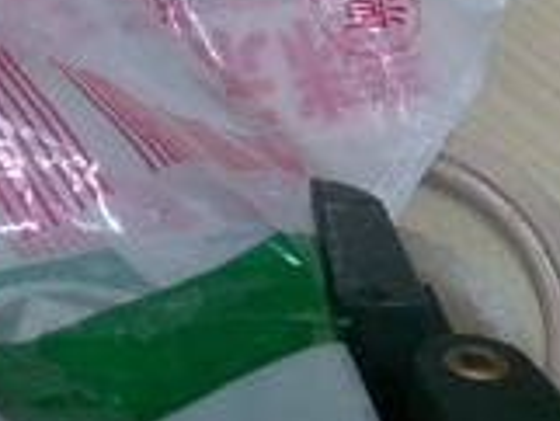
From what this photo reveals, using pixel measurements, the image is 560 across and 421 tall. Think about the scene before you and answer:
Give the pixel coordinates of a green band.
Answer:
[165,342]

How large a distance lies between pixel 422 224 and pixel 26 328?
81mm

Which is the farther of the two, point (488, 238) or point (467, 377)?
point (488, 238)

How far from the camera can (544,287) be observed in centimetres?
12.9

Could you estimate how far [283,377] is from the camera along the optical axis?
0.239 feet

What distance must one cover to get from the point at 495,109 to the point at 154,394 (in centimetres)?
20.1

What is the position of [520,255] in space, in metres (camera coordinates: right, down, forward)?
(0.042, 0.008, 0.134)

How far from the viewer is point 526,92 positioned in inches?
9.72

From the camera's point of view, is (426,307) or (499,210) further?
(499,210)

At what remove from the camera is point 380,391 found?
0.08 meters

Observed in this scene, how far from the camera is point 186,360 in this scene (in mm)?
70

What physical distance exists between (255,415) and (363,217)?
1.36 inches

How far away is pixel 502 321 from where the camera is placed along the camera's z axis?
0.443ft

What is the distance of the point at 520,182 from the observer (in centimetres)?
13.5

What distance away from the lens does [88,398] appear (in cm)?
6.5

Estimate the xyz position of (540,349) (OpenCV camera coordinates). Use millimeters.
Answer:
(43, 23, 129)

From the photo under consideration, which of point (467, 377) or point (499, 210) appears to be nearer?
point (467, 377)
